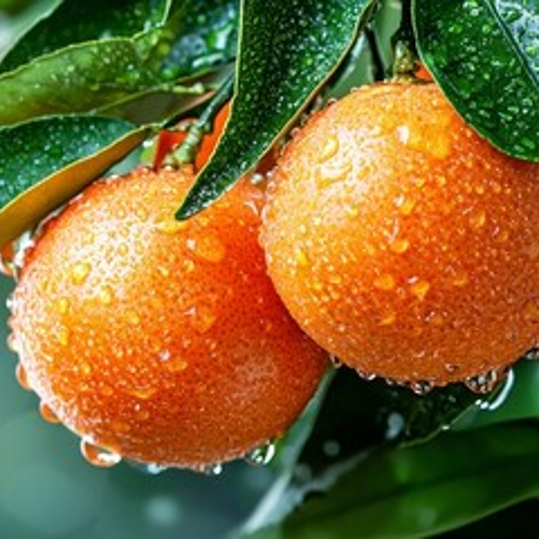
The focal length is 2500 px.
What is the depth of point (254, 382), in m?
0.526
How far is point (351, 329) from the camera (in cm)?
50.2
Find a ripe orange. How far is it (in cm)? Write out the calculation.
Pixel: (160, 326)
Edge pixels: (55, 218), (270, 439)
Apparent size = √((270 - 55)² + (439 - 218)²) = 308 px
Actual size ≈ 6.5 cm
Depth = focal length · actual size / apparent size = 2500 · 6.5 / 308 = 52.8 cm
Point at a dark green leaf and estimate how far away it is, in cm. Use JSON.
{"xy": [32, 97], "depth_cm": 56.8}
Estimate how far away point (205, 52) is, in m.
0.585
